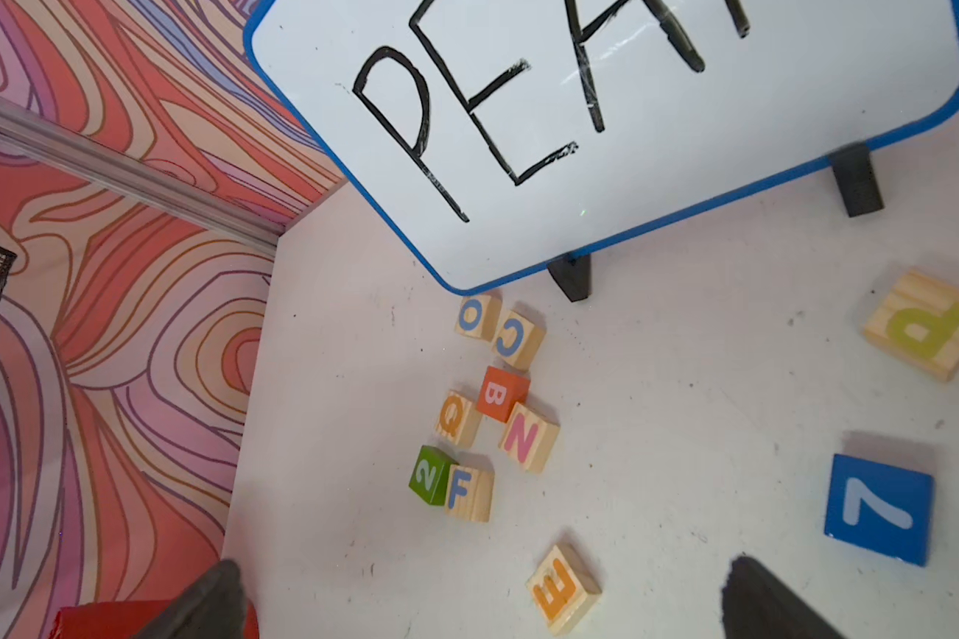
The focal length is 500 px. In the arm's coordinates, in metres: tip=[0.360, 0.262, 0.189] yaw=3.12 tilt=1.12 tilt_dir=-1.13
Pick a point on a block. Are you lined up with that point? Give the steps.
Block: at (932, 321)
Spot straight below the gripper: (777, 584)
Offset right in the image: about 0.079 m
Offset up in the image: about 0.084 m
Image right, in the arm's axes = (cos(yaw), sin(yaw)) = (cos(3.12), sin(3.12)) = (-1.000, 0.022)
Image up, in the arm's axes = (-sin(yaw), cos(yaw)) = (-0.022, -1.000)
Move = offset right * image right + offset up * image up = 0.079 * (-1.000, 0.022) + 0.084 * (-0.022, -1.000) = (-0.081, -0.082) m
Goal = tip + move = (0.360, 0.262) + (-0.081, -0.082) = (0.279, 0.180) m
Distance to move = sqrt((-0.081)^2 + (-0.082)^2) = 0.115 m
Lined up (within 0.02 m)? 0.115 >= 0.02, so no
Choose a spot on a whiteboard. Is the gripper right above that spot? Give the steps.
Whiteboard: at (568, 51)
Spot straight below the gripper: (777, 584)
Offset right in the image: about -0.008 m
Offset up in the image: about 0.206 m
Image right, in the arm's axes = (cos(yaw), sin(yaw)) = (cos(3.12), sin(3.12)) = (-1.000, 0.022)
Image up, in the arm's axes = (-sin(yaw), cos(yaw)) = (-0.022, -1.000)
Move = offset right * image right + offset up * image up = -0.008 * (-1.000, 0.022) + 0.206 * (-0.022, -1.000) = (0.003, -0.206) m
Goal = tip + move = (0.360, 0.262) + (0.003, -0.206) = (0.363, 0.056) m
Distance to move = sqrt(0.003^2 + (-0.206)^2) = 0.206 m
Lined up (within 0.02 m)? 0.206 >= 0.02, so no
